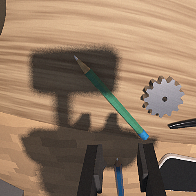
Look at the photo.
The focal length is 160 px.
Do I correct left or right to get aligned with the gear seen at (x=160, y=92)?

That's right.

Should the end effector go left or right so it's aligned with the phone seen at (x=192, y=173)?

Right, that's it.

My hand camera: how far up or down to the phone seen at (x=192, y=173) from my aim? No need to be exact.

I'd say 13 centimeters down.

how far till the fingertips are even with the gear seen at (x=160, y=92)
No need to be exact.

7 centimeters ahead.

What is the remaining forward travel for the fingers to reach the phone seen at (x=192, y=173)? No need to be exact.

8 centimeters forward.

